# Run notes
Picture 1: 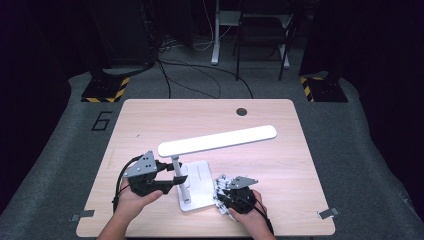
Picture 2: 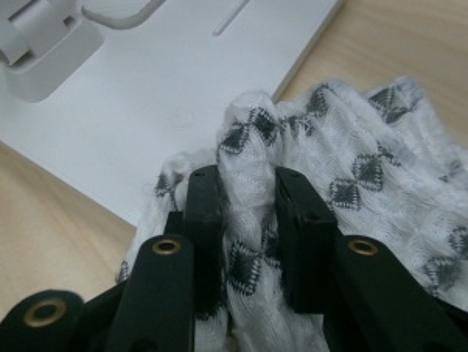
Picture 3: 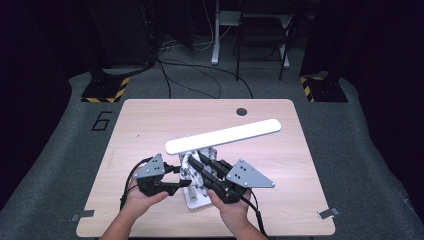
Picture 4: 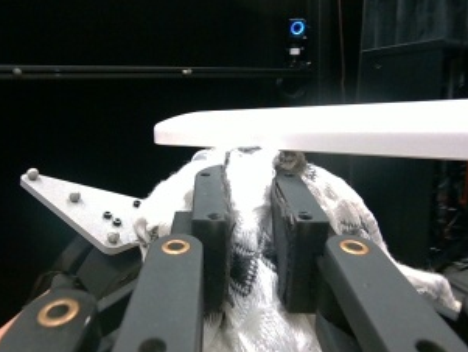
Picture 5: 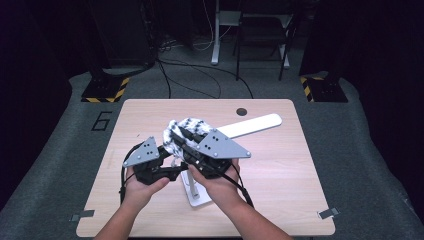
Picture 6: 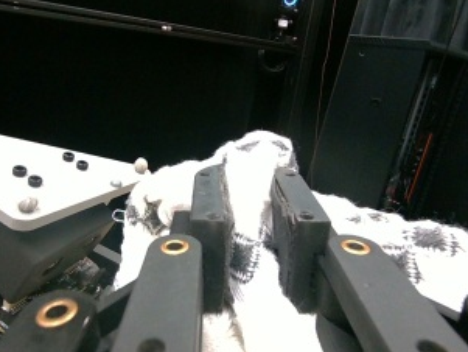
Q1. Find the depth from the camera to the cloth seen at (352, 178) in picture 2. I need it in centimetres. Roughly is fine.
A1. 10cm

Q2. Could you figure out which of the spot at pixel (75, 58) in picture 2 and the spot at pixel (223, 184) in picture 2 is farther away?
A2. the spot at pixel (75, 58) in picture 2

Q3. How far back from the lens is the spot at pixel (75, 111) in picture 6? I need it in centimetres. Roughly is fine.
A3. 110cm

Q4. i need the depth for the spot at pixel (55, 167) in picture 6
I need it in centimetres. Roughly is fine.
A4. 11cm

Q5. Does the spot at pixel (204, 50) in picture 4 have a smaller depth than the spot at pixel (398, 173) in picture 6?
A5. yes

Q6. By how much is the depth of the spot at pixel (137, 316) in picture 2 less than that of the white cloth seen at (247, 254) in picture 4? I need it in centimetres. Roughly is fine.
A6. 4cm

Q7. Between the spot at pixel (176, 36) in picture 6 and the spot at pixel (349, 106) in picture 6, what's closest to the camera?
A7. the spot at pixel (176, 36) in picture 6

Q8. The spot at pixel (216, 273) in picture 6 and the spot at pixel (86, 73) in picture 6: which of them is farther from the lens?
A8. the spot at pixel (86, 73) in picture 6

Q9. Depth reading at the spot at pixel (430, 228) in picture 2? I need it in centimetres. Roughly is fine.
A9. 9cm

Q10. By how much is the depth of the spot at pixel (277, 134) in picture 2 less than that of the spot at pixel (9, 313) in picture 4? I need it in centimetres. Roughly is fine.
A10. 97cm

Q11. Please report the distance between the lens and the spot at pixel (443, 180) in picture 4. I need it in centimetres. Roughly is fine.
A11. 195cm

